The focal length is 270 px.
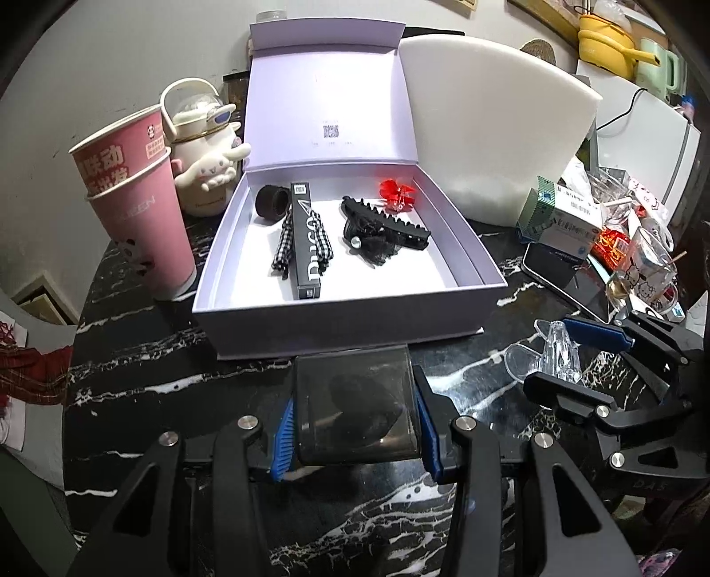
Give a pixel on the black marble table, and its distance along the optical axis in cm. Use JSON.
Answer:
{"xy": [178, 400], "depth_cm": 16.8}

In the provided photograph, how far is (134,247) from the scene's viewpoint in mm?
168

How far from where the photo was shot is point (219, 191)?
0.29 meters

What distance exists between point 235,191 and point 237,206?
0.63 inches

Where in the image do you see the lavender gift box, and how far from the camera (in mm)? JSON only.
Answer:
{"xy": [337, 320], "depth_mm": 177}

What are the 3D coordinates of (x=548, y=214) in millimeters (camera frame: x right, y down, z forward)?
(249, -110, 270)

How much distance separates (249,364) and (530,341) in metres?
0.25

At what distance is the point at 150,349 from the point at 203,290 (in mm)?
97

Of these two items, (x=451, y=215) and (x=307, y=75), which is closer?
(x=451, y=215)

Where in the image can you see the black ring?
(272,205)

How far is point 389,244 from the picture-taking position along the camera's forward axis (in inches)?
10.50

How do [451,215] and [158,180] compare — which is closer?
[158,180]

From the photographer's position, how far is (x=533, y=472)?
0.05m

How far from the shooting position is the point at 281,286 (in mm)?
242

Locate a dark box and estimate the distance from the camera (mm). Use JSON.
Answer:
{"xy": [357, 406], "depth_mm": 90}

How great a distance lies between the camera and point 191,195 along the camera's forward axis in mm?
275

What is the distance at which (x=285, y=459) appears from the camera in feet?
0.25

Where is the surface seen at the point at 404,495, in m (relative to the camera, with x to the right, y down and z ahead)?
(0.032, 0.123, 0.138)

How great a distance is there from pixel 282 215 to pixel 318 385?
0.26m

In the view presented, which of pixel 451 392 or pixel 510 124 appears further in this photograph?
pixel 510 124

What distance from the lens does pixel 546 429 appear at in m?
0.16
